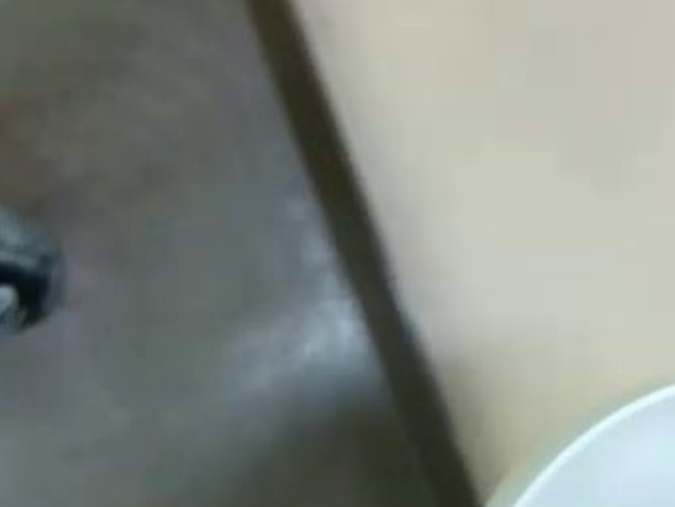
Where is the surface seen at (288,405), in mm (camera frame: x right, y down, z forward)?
(-22, 64, 302)

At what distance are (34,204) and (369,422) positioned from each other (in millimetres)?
174

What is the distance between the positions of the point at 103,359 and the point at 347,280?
0.110 metres

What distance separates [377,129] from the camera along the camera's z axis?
322 millimetres

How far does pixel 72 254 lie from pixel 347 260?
0.388 feet

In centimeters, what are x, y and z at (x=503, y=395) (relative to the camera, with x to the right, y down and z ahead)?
(7.7, 6.5, 32.4)

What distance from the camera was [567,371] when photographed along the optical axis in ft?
1.081

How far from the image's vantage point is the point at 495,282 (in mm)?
326

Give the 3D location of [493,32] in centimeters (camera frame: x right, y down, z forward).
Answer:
(7.3, -10.9, 33.4)

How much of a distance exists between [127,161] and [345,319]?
116 mm

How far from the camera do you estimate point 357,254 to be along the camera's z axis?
313 millimetres

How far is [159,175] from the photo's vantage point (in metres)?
0.300

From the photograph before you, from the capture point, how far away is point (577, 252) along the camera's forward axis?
33.4cm

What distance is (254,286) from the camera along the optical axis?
0.998 ft

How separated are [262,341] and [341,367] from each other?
0.119 ft

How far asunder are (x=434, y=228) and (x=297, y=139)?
2.88 inches

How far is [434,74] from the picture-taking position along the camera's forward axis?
32.8 centimetres

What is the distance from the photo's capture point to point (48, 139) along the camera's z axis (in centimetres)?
29.2
